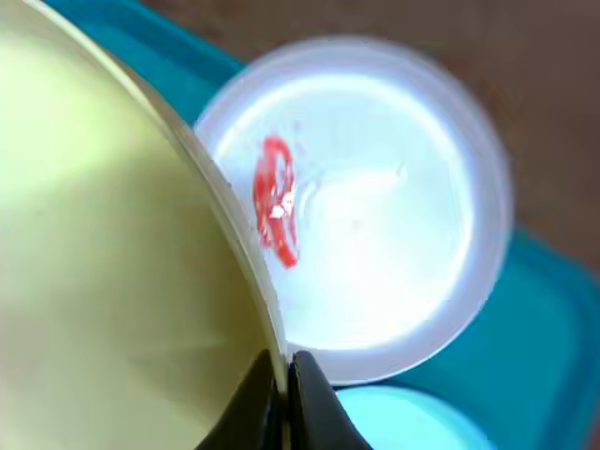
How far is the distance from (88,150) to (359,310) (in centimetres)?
18.7

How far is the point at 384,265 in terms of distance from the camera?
25.3 cm

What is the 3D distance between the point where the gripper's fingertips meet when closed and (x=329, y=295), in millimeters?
153

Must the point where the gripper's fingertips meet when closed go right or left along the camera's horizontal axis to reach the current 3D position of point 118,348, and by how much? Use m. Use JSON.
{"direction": "left", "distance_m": 0.048}

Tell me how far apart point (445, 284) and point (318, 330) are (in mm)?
84

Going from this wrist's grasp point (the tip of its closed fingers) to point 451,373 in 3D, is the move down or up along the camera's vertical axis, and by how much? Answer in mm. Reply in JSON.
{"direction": "down", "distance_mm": 59}

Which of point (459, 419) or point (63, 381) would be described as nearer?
point (63, 381)

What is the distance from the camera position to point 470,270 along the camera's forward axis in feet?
0.820

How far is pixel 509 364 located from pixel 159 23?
0.308m

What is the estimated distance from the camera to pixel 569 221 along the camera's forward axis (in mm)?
291

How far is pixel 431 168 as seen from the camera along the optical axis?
0.834 feet

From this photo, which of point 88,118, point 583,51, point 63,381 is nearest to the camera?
point 88,118

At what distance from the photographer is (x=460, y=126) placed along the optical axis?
24.9cm

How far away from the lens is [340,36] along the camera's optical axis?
0.267 m

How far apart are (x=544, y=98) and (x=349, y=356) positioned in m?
0.230

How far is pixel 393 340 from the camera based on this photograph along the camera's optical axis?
24.8cm

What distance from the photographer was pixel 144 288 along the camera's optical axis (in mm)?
106

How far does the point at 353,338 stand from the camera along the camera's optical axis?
0.245m

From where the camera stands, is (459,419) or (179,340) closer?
(179,340)

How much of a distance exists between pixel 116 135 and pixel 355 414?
0.703 ft

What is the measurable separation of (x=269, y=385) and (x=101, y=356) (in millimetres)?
67

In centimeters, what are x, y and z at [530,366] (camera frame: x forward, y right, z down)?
(27.2, 15.2, 9.4)

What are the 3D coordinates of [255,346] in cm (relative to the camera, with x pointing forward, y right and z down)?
(10.0, -1.1, 3.0)

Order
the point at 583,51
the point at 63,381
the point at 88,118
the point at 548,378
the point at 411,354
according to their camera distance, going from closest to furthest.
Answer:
the point at 88,118
the point at 63,381
the point at 411,354
the point at 548,378
the point at 583,51

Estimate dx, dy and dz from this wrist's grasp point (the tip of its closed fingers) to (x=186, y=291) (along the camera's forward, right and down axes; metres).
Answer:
(0.008, -0.025, -0.017)

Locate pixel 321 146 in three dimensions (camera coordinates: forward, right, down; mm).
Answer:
(244, 13, -47)

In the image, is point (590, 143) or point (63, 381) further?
point (590, 143)
